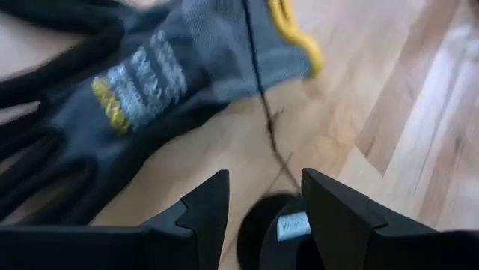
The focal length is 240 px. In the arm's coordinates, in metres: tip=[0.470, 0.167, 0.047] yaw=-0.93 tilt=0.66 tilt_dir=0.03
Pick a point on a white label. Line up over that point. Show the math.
White label: at (281, 224)
Spot straight below the gripper: (226, 180)
Error right in the picture ≈ 0.040 m
Error up in the picture ≈ -0.030 m
Picture right, in the arm's axes = (cos(yaw), sin(yaw)) = (cos(-0.93), sin(-0.93)) = (0.598, -0.802)
Picture up, in the arm's axes = (-sin(yaw), cos(yaw)) = (0.802, 0.598)
Move = error right × picture right + error up × picture up = 0.040 × (0.598, -0.802) + (-0.030) × (0.802, 0.598) = (0.000, -0.050) m
Goal = tip + move = (0.470, 0.167) + (0.000, -0.050) = (0.470, 0.117) m
Distance to move = √(0.000² + (-0.050)²) = 0.050 m
Lined up before moving (within 0.02 m)? 0.050 ≥ 0.02, so no
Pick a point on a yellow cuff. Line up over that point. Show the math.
Yellow cuff: at (315, 56)
Spot straight below the gripper: (226, 180)
Error right in the picture ≈ 0.027 m
Error up in the picture ≈ 0.062 m
Picture right, in the arm's axes = (cos(yaw), sin(yaw)) = (cos(-0.93), sin(-0.93)) = (0.598, -0.802)
Picture up, in the arm's axes = (-sin(yaw), cos(yaw)) = (0.802, 0.598)
Move = error right × picture right + error up × picture up = 0.027 × (0.598, -0.802) + 0.062 × (0.802, 0.598) = (0.066, 0.015) m
Goal = tip + move = (0.470, 0.167) + (0.066, 0.015) = (0.536, 0.182) m
Distance to move = √(0.066² + 0.015²) = 0.068 m
Lined up before moving (within 0.02 m)? 0.068 ≥ 0.02, so no
